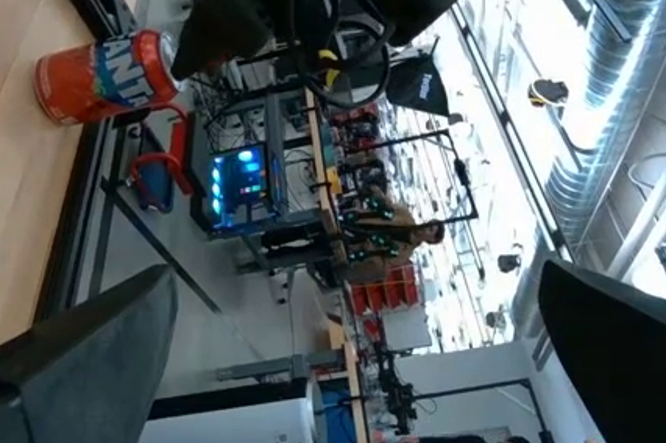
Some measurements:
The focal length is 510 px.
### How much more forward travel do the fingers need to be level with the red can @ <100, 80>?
about 35.7 cm

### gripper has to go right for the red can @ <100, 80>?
nope

